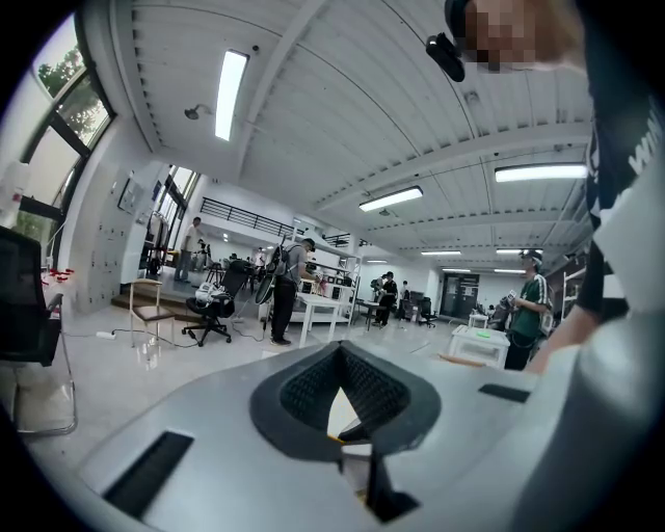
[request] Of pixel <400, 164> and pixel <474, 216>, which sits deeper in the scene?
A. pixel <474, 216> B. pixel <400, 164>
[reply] A
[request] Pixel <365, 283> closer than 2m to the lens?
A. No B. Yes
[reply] A
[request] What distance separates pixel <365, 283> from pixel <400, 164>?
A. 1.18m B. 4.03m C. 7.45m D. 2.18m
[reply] B
